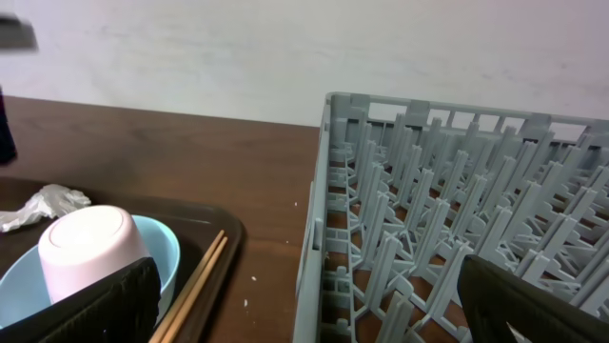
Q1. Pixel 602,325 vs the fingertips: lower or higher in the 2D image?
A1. Lower.

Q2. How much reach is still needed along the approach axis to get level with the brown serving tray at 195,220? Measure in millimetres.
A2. 231mm.

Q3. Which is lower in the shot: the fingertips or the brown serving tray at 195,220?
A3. The fingertips.

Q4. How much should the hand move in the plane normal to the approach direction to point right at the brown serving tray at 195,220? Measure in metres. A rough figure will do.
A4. 0.13m to the left and 0.13m down.

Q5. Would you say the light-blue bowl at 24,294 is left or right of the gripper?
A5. Left.

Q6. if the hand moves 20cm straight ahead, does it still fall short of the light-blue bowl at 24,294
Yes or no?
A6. No.

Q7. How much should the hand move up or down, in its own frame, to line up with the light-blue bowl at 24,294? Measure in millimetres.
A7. 101mm down.

